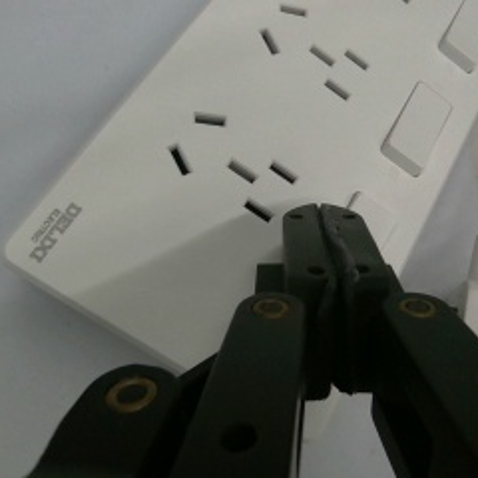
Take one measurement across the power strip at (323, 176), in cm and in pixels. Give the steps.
Actual size ≈ 8.3 cm
Edges: (172, 48), (409, 249)
Apparent size = √((409 − 172)² + (249 − 48)²) = 311 px
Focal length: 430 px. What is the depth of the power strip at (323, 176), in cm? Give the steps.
Depth = focal length × actual size / apparent size = 430 × 8.3 / 311 = 11.5 cm
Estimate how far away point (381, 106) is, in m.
0.127
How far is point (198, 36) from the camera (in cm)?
11.5
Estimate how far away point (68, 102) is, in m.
0.127
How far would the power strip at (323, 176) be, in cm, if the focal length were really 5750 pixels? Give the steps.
Depth = focal length × actual size / apparent size = 5750 × 8.3 / 311 = 153.5 cm
